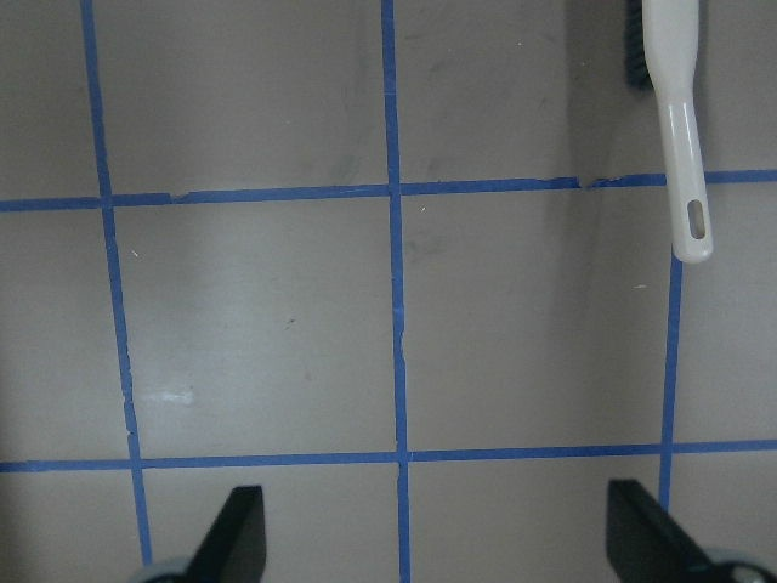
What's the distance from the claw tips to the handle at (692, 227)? 0.322 metres
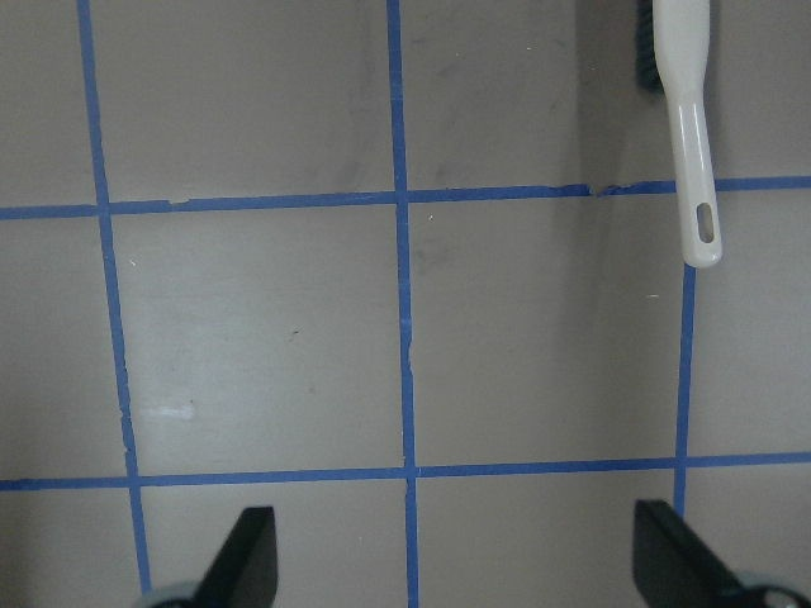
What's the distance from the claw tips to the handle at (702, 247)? 0.318 metres
